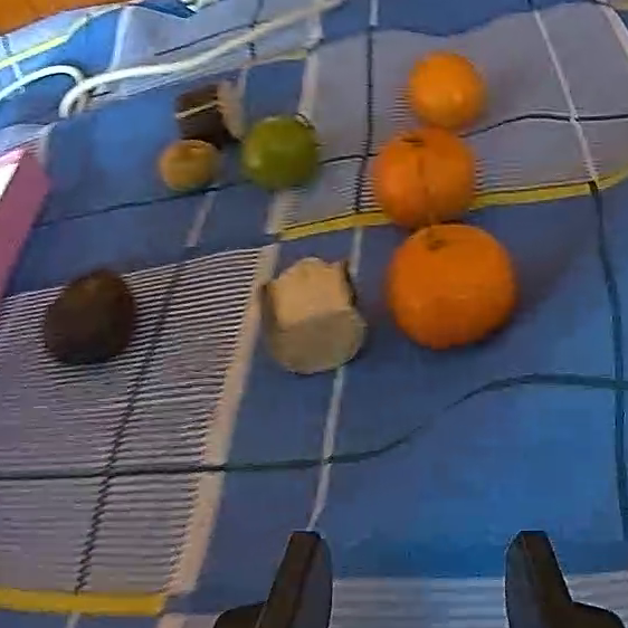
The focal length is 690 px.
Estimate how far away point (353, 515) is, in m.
0.179
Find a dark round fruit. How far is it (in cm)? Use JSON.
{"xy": [86, 325], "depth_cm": 23.9}
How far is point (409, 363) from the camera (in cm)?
21.5
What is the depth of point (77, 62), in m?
0.461
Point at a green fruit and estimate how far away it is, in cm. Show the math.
Pixel: (278, 153)
Endpoints: (241, 153), (319, 153)
Size in the image = 319 - 241 = 78 px
Real size ≈ 3.4 cm
Depth = focal length * real size / size in the image = 690 * 3.4 / 78 = 30.1 cm
